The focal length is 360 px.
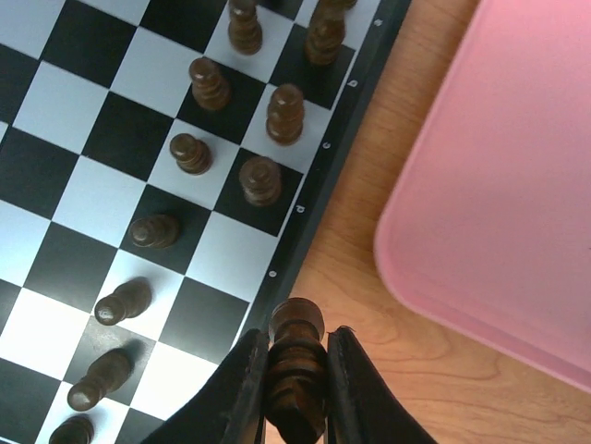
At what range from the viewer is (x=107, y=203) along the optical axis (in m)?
0.160

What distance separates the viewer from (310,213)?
16.6cm

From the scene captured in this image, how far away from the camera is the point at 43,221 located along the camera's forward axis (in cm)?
15.8

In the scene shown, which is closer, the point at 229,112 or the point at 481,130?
the point at 229,112

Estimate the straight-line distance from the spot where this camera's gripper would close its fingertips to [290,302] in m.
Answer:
0.022

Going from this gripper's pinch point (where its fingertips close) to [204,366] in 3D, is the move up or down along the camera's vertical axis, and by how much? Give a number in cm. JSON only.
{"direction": "down", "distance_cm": 3.2}

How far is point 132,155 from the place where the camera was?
161 millimetres

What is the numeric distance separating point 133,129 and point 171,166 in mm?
23

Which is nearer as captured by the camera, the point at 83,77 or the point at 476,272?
the point at 83,77

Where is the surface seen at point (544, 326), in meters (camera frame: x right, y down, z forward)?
(0.131, 0.056, 0.189)

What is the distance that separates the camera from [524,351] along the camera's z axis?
181mm

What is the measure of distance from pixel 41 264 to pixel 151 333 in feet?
0.188

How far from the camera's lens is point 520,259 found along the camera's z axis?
188 millimetres

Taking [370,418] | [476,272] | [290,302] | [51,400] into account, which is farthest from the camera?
[476,272]

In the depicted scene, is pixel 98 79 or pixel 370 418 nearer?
pixel 370 418

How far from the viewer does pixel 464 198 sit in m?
0.186

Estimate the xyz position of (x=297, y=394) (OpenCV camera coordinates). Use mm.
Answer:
(0, 37, 77)

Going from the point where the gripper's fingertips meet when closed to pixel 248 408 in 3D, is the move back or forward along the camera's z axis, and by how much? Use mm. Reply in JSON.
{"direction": "back", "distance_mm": 31}

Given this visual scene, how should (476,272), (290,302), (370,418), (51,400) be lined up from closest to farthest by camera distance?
(370,418)
(290,302)
(51,400)
(476,272)

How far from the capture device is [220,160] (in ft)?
0.535

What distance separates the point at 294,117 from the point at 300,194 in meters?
0.042

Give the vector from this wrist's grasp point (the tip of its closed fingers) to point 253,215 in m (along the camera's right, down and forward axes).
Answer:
(-0.020, -0.037, 0.069)

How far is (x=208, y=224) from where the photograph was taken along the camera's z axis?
0.163 metres

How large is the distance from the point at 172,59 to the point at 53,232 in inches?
3.67

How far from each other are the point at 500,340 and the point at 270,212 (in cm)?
13.1

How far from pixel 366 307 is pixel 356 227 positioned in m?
0.041

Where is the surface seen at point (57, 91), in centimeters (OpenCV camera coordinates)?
(-10.6, -5.8, 15.8)
